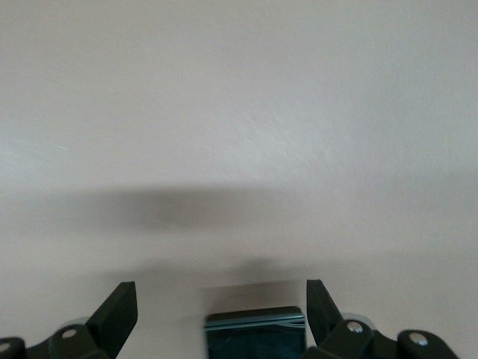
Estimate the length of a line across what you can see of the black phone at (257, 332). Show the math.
Actual size ≈ 6.6 cm
Edges: (204, 332), (305, 332)
Size in pixels = 305 - 204 = 101 px
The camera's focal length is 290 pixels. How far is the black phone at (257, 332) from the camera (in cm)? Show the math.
Depth = focal length · actual size / size in pixels = 290 · 6.6 / 101 = 19.0 cm
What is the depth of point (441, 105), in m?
0.201
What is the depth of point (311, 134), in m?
0.199
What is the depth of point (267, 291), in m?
0.202
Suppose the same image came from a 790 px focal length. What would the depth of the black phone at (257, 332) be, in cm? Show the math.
Depth = focal length · actual size / size in pixels = 790 · 6.6 / 101 = 51.6 cm
